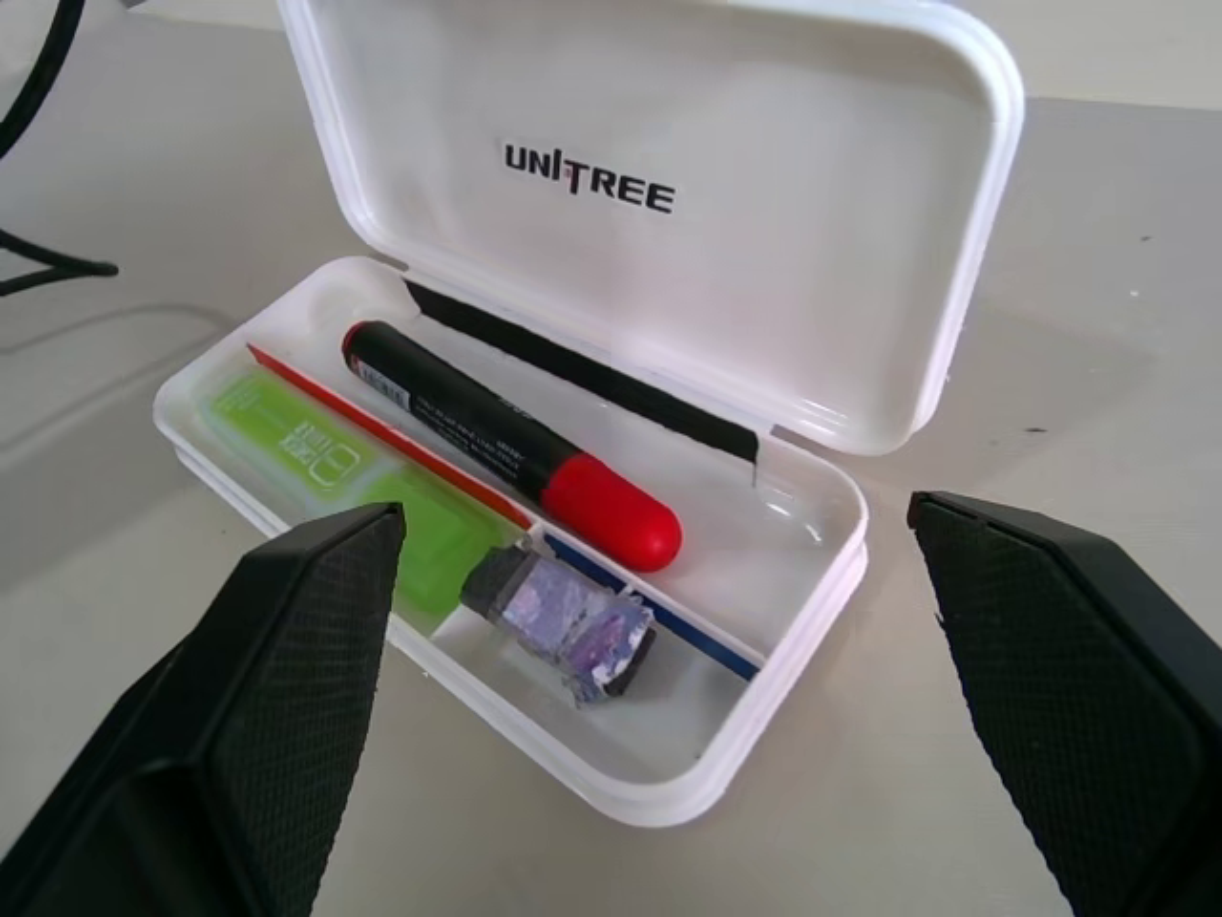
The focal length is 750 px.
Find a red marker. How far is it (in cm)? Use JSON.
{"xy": [583, 495], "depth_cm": 18.3}
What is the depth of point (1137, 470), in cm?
16.9
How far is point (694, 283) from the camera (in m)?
0.181
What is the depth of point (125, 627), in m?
0.197
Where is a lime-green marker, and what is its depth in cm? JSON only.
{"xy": [329, 463], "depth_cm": 20.8}
